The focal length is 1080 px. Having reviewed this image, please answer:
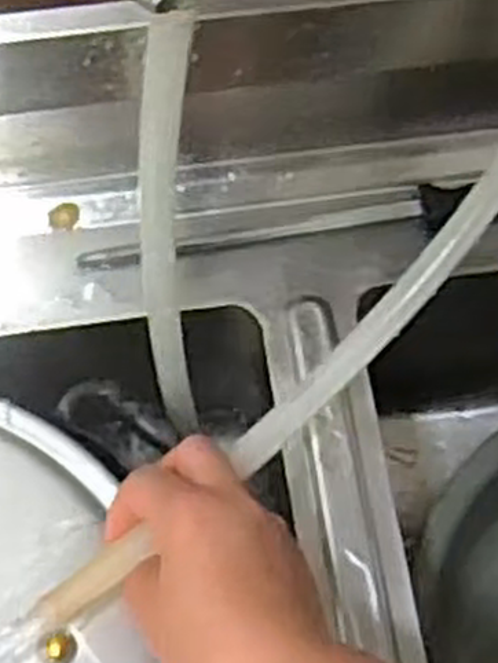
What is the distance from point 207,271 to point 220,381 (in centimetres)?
9.1

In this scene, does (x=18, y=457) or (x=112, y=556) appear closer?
(x=112, y=556)

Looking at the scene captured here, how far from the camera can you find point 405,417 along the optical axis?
78.7cm

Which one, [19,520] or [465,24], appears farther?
[465,24]

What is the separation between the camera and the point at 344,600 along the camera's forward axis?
518 millimetres

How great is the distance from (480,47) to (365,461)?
0.778 ft

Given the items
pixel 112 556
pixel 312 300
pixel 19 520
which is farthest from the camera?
pixel 312 300

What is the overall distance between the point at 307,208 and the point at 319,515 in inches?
6.57

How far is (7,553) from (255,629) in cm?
14.9

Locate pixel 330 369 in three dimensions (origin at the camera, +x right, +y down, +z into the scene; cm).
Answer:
(3.7, 1.7, 49.7)

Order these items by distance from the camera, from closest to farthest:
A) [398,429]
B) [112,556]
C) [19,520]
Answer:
[112,556]
[19,520]
[398,429]

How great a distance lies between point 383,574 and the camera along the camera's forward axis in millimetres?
523

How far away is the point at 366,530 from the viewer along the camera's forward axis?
52.8 cm

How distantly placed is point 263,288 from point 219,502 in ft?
0.54

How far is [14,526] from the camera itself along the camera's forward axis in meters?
0.51

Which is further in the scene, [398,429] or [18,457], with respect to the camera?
[398,429]

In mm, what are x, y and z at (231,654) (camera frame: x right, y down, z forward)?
(-6, 114, 397)

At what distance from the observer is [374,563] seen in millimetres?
524

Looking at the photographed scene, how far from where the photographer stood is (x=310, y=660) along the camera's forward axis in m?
0.39

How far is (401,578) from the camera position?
52.4 centimetres

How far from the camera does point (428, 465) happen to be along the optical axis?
75.9cm

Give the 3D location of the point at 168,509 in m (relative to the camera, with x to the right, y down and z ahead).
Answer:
(-0.032, 0.071, 0.442)

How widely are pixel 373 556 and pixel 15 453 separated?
0.584ft
